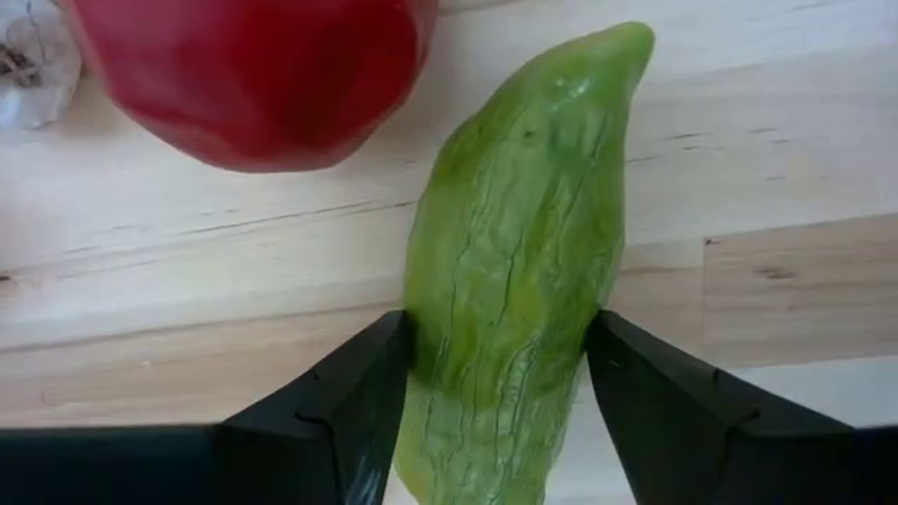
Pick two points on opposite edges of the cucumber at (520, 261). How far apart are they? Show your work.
Real size ≈ 4.7 cm
Edge pixels: (408, 245), (615, 276)
Size in the image = √((615 − 408)² + (276 − 245)²) = 209 px
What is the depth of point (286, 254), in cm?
13.2
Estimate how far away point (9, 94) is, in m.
0.109
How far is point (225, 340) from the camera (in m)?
0.142
